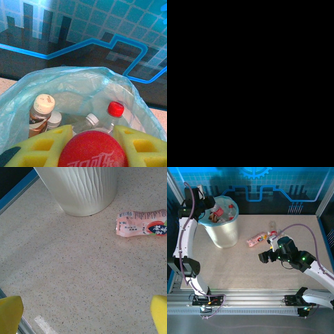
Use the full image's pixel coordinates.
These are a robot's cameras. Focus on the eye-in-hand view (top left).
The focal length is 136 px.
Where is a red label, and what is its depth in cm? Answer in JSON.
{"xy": [93, 150], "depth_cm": 5.8}
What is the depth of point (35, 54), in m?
0.404
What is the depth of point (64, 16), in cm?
31.2
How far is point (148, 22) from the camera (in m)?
0.322
